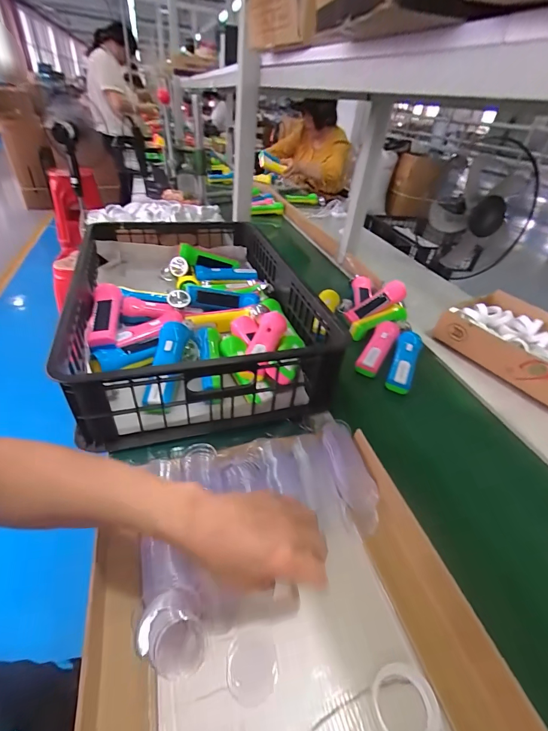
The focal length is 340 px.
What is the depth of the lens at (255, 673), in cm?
30.8
